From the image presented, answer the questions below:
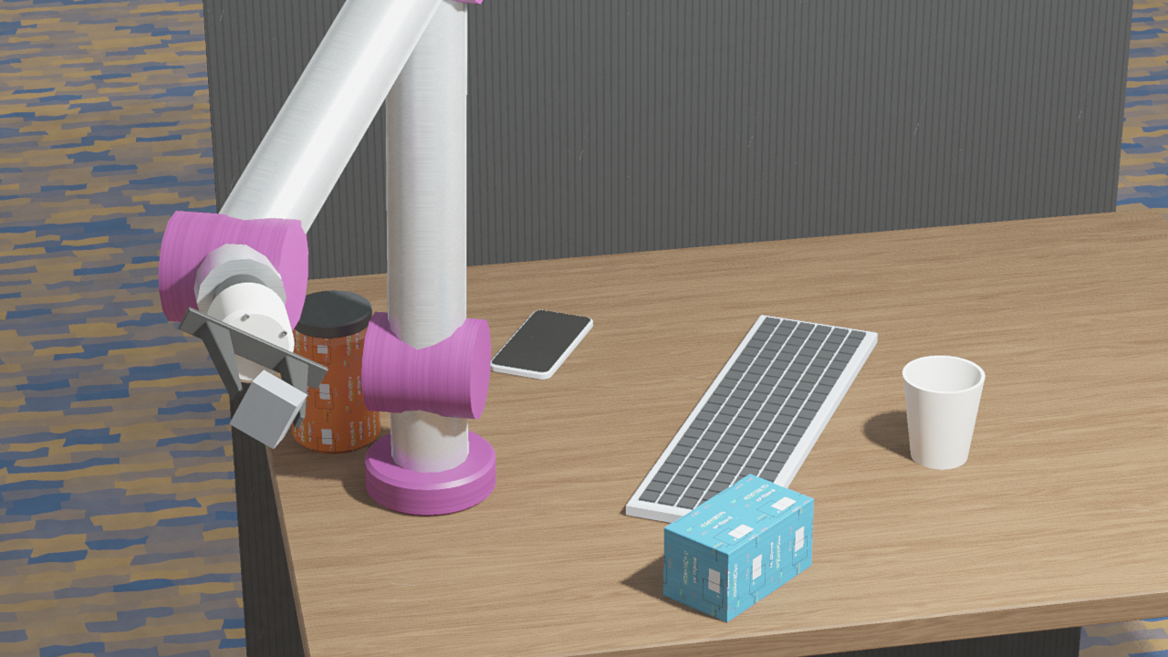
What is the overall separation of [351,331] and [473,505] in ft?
0.688

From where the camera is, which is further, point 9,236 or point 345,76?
point 9,236

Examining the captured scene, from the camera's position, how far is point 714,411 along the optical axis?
115.25 inches

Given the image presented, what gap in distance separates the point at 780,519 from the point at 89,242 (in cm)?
272.4

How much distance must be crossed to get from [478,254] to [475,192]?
0.079m

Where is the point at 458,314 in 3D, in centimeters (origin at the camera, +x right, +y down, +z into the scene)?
(-11.8, -1.3, 273.3)

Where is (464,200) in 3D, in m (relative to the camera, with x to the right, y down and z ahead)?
(-0.111, -0.119, 2.710)

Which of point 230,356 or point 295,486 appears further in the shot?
point 295,486

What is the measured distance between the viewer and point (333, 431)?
9.414 ft

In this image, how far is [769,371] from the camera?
9.858 feet

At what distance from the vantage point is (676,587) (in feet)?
8.629

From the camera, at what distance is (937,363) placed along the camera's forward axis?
2873 mm

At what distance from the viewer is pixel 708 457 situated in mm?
2842

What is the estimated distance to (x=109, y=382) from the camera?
4639 millimetres

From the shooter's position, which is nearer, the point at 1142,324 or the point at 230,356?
the point at 230,356

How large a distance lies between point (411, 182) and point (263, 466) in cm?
91.8

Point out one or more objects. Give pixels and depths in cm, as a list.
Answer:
- cup (942, 409): 281.4 cm
- block (268, 409): 219.6 cm

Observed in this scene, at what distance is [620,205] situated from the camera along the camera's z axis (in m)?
3.446
